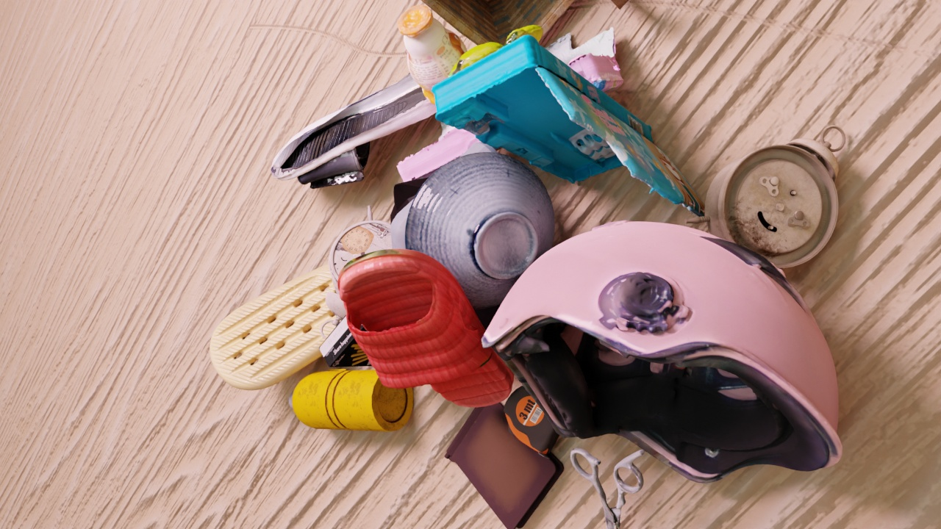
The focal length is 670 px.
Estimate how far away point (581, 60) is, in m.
0.651
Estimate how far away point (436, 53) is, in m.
0.653
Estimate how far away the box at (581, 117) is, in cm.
54.6
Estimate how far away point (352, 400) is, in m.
0.764
